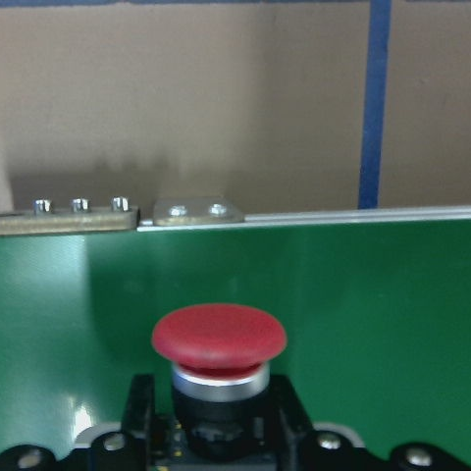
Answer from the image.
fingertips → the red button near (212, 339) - 36mm
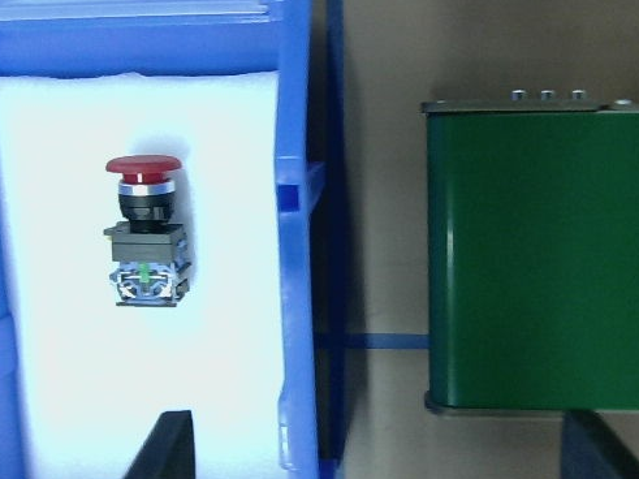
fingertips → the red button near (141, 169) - 195mm
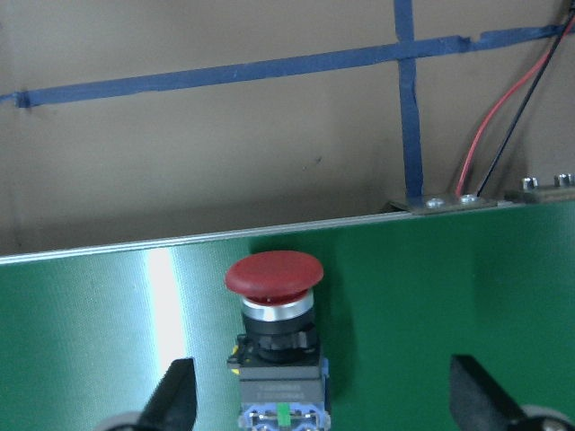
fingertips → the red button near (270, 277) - 38mm
